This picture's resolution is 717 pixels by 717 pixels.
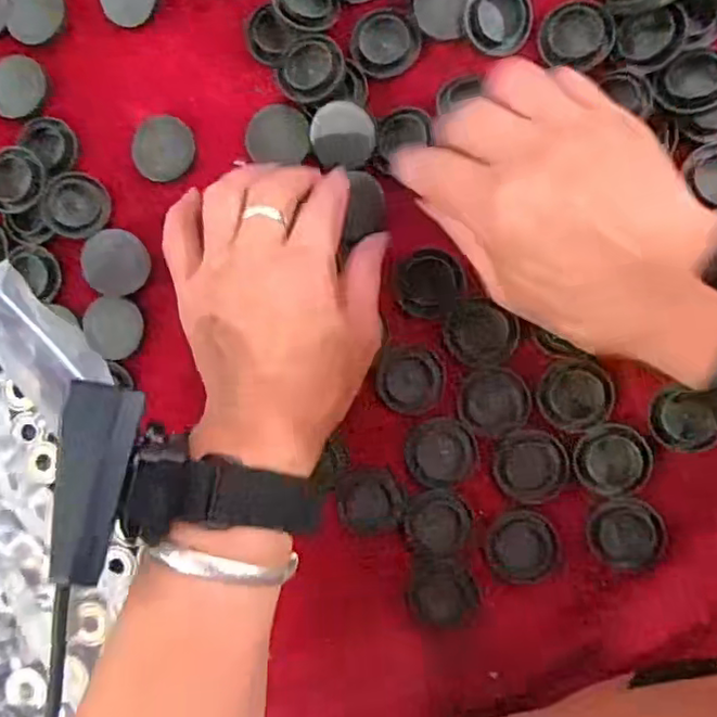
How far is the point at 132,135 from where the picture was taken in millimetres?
338

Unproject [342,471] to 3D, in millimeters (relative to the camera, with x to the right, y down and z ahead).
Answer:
(-8, 55, 330)

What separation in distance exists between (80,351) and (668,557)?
10.75 inches

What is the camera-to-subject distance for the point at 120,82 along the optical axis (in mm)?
338

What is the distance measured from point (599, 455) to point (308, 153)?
0.198m

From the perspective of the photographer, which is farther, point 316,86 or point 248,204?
point 316,86

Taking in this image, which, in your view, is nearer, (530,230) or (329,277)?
(530,230)

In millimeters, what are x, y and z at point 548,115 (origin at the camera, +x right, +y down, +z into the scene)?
(65, -84, 233)

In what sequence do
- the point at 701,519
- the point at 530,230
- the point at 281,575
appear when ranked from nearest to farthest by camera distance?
the point at 530,230, the point at 281,575, the point at 701,519

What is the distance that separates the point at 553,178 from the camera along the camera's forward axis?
8.61 inches

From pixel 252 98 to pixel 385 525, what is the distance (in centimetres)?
22.0

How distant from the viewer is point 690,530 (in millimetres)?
305

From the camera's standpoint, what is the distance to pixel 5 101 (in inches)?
13.76

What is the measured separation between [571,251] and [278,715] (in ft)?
0.856

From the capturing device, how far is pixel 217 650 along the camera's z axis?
23.8 centimetres

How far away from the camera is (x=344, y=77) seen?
32.0cm

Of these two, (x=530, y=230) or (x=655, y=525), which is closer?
(x=530, y=230)

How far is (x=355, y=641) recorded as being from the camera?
331 mm

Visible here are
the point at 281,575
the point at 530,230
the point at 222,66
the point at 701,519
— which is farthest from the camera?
the point at 222,66

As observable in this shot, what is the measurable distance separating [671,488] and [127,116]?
0.316m

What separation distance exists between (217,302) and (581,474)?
18.2 cm

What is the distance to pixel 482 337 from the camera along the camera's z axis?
320 millimetres

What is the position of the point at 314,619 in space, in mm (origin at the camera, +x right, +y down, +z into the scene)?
(-22, 127, 332)
